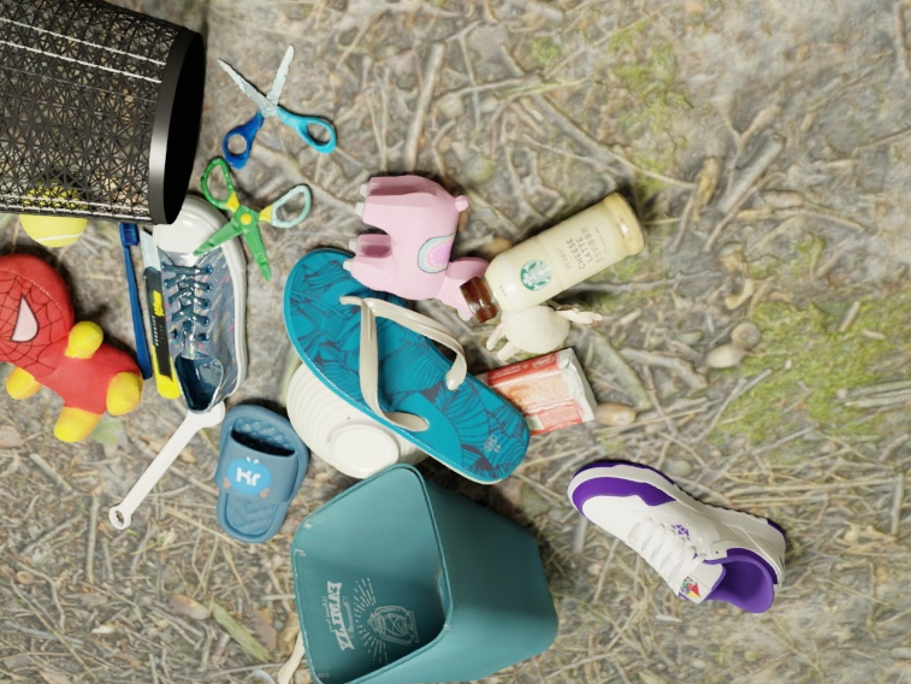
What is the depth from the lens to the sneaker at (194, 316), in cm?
110.6
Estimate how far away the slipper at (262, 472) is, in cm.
125.1
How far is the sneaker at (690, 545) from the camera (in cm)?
114.8
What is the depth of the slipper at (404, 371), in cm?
106.1
